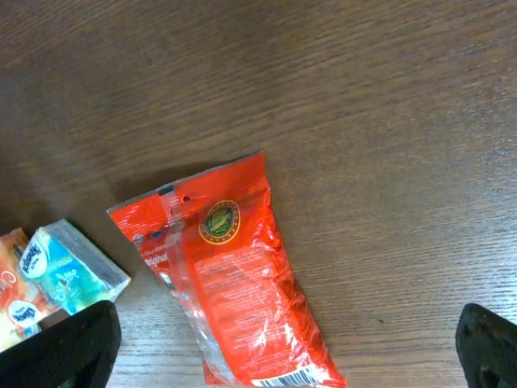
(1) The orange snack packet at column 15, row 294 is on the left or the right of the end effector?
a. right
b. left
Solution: b
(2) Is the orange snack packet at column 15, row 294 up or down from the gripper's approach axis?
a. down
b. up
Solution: a
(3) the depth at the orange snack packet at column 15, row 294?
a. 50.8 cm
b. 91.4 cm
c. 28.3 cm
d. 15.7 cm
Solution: c
